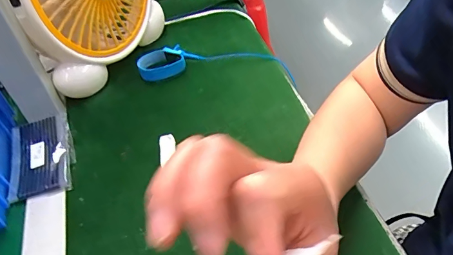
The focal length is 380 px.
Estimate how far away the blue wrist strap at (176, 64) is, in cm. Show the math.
Edge pixels: (136, 63), (285, 65)
Physical size ≈ 21.4 cm
Apparent size = √((285 − 136)² + (65 − 63)²) = 149 px
Distance = focal length × physical size / apparent size = 380 × 21.4 / 149 = 54.6 cm
